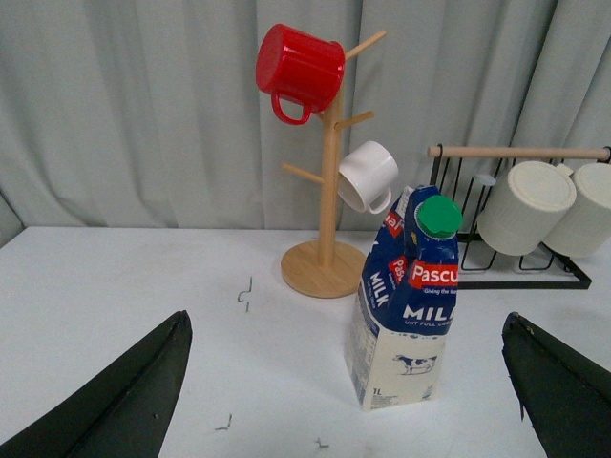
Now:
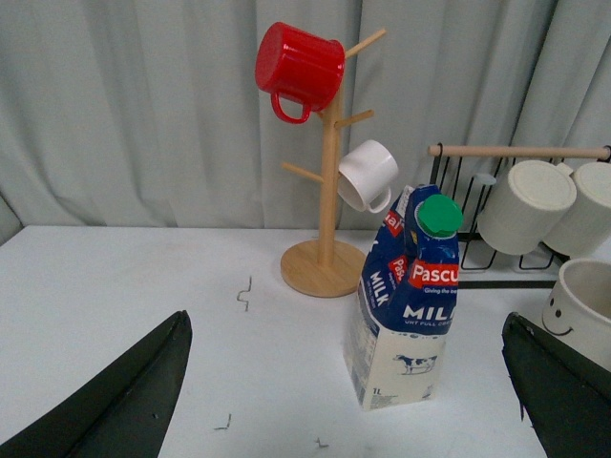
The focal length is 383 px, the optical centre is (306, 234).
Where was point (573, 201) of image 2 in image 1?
[572, 202]
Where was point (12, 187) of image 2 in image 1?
[14, 188]
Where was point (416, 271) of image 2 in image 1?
[416, 271]
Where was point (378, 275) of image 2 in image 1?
[378, 275]
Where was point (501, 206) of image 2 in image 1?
[501, 207]
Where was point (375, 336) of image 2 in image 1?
[375, 336]
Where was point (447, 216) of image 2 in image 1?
[446, 216]
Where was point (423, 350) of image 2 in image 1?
[423, 350]
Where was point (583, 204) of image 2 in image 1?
[583, 205]
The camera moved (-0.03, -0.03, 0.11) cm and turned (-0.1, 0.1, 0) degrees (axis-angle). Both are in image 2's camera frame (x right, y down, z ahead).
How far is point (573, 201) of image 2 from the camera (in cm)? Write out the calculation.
In image 1: (572, 202)
Lens distortion: small
Without the rotation = (572, 202) rotated by (0.1, -0.1, 0) degrees = (571, 201)
Shift in x = 571 - 573 = -2 px, too small to triangulate
Estimated depth ~ 42.2 cm
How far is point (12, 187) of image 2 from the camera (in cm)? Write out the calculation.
In image 1: (14, 188)
Lens distortion: small
Without the rotation = (14, 188) rotated by (0.1, -0.1, 0) degrees = (13, 187)
Shift in x = 13 - 12 = 1 px, too small to triangulate
Estimated depth ~ 59.5 cm
